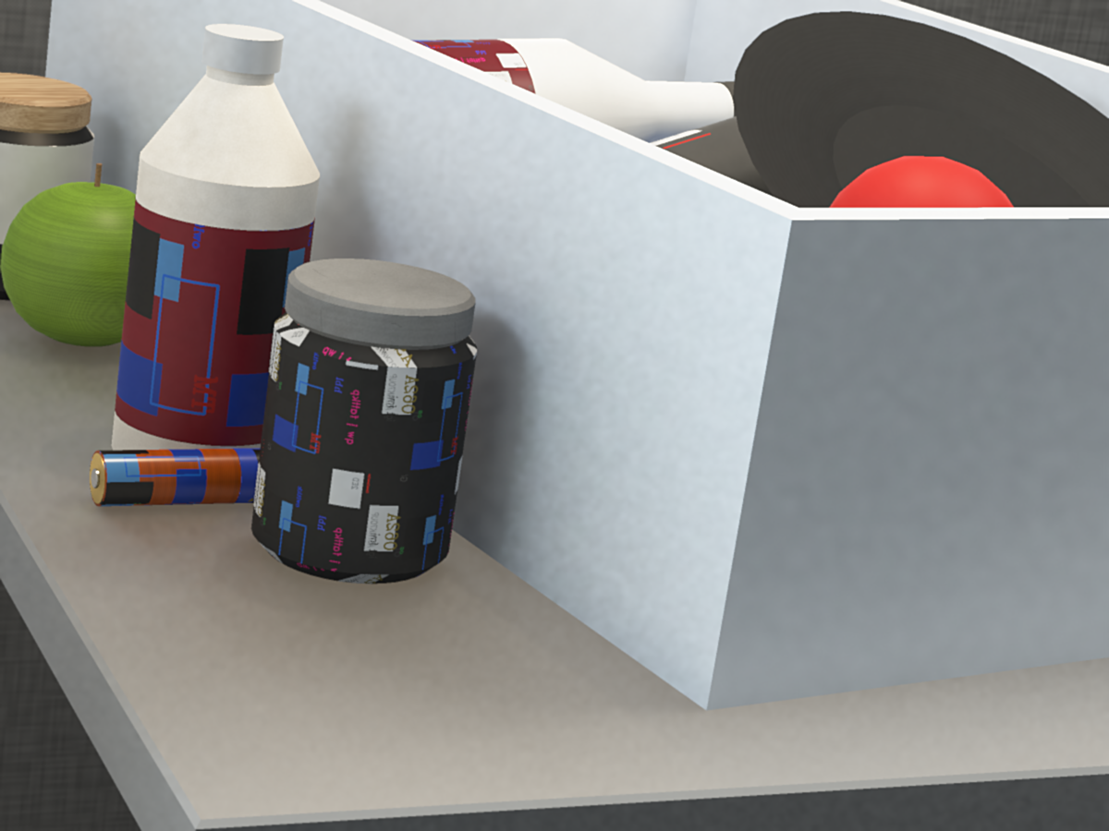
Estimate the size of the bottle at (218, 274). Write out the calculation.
Actual size ~ 16.3 cm
Edges: (200, 448), (244, 26)
Size in the image = sqrt((244 - 200)**2 + (448 - 26)**2) = 424 px
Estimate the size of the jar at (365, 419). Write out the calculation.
Actual size ~ 11.9 cm
Edges: (345, 582), (385, 261)
Size in the image = sqrt((385 - 345)**2 + (582 - 261)**2) = 323 px
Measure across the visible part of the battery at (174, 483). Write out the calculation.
Actual size ~ 2.0 cm
Edges: (174, 450), (175, 504)
Size in the image = sqrt((175 - 174)**2 + (504 - 450)**2) = 54 px
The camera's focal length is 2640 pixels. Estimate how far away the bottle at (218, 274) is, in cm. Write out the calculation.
Distance from the camera = focal length * actual size / size in the image = 2640 * 16.3 / 424 = 101.5 cm
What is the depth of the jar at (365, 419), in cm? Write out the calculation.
Distance from the camera = focal length * actual size / size in the image = 2640 * 11.9 / 323 = 97.3 cm
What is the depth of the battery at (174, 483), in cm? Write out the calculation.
Distance from the camera = focal length * actual size / size in the image = 2640 * 2.0 / 54 = 97.8 cm
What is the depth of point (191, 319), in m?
1.008
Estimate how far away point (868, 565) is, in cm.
90.2
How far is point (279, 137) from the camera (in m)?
1.007
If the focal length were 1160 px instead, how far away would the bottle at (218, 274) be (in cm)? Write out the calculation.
Distance from the camera = focal length * actual size / size in the image = 1160 * 16.3 / 424 = 44.6 cm
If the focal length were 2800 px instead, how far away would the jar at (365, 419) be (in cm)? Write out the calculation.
Distance from the camera = focal length * actual size / size in the image = 2800 * 11.9 / 323 = 103.2 cm
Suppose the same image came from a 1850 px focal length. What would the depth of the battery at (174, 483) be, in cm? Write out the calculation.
Distance from the camera = focal length * actual size / size in the image = 1850 * 2.0 / 54 = 68.5 cm
